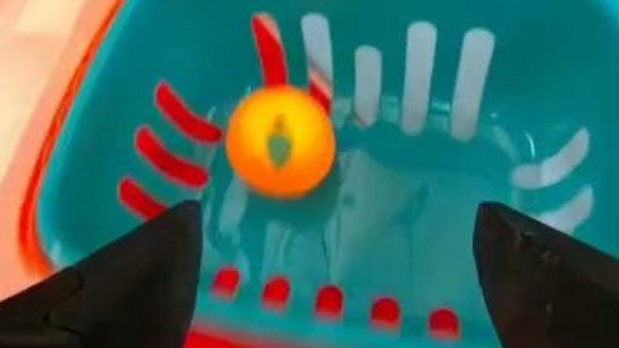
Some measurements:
From the camera's viewpoint, should the round orange fruit at pixel (x=280, y=137) be moved left or right to close the sideways gap to the teal tupperware?
Answer: right
In image coordinates where y increases downward, which object has the bigger y value: the round orange fruit at pixel (x=280, y=137) or the teal tupperware?
Answer: the round orange fruit
From the camera's view, does putting your hand on the left side of the teal tupperware and pushing move the teal tupperware toward the round orange fruit at pixel (x=280, y=137)?
Answer: no
A curtain is raised over the photo from its bottom edge. Which of the round orange fruit at pixel (x=280, y=137) or the teal tupperware gets covered first?
Answer: the round orange fruit
